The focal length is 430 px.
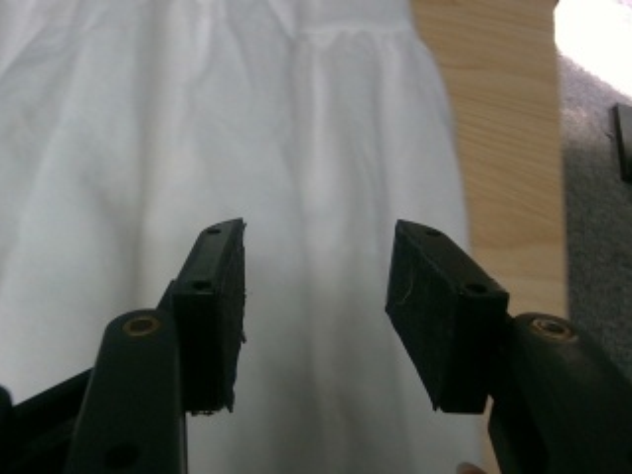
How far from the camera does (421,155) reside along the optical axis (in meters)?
0.20

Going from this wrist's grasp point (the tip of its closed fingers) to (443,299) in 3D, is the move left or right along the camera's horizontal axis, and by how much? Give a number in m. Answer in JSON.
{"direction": "right", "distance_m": 0.024}

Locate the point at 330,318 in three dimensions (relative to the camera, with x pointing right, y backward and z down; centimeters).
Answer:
(0.5, -14.5, 2.7)

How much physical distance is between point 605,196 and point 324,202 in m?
1.17

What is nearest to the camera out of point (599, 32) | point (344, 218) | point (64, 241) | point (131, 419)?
point (131, 419)

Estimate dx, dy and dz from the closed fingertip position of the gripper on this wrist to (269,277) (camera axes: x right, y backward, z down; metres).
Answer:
(-0.015, -0.036, 0.008)

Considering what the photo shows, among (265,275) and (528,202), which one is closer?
(265,275)

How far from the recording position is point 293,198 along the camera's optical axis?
17.1cm

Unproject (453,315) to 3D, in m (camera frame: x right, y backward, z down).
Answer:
(0.023, -0.075, 0.013)

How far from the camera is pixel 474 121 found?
0.715 feet

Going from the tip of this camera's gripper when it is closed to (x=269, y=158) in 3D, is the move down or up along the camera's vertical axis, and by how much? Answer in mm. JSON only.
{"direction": "up", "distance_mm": 39}

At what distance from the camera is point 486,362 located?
7.7cm

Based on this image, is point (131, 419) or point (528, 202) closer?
point (131, 419)

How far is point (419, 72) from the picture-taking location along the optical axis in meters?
0.23

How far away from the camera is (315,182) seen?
178 millimetres

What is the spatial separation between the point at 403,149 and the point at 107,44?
0.15 metres

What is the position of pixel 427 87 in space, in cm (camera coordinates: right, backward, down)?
(5.5, -22.0, -7.5)

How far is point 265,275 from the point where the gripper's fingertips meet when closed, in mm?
41

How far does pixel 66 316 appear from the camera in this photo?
12.9 cm

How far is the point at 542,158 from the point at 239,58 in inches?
6.03

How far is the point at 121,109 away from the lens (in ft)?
0.58

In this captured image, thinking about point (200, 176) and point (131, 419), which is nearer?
point (131, 419)

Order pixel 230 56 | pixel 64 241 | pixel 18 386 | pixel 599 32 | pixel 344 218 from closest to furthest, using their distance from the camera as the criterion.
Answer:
pixel 18 386
pixel 64 241
pixel 344 218
pixel 230 56
pixel 599 32

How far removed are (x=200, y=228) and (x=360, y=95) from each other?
109 millimetres

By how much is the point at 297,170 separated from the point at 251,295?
0.06 m

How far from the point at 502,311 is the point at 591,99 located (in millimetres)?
1516

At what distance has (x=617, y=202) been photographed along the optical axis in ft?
3.62
